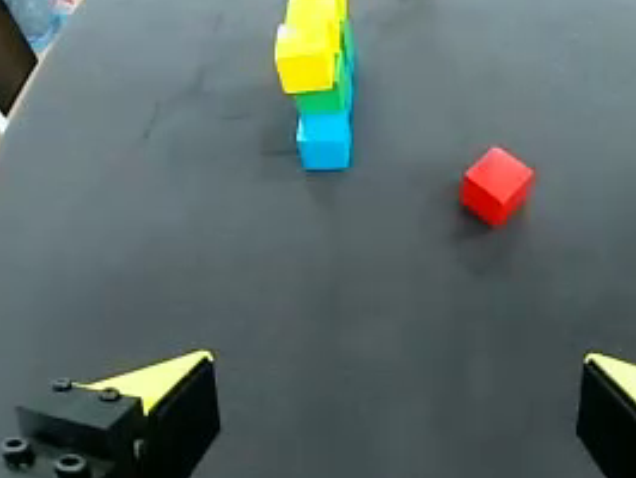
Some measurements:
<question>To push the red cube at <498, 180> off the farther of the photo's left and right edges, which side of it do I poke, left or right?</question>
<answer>right</answer>
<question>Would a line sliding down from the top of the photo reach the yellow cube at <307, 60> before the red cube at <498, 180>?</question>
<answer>yes</answer>
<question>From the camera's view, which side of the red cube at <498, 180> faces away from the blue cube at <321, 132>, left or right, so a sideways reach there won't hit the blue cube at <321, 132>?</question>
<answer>right</answer>
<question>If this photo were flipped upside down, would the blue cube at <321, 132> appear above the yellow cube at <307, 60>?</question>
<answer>yes</answer>
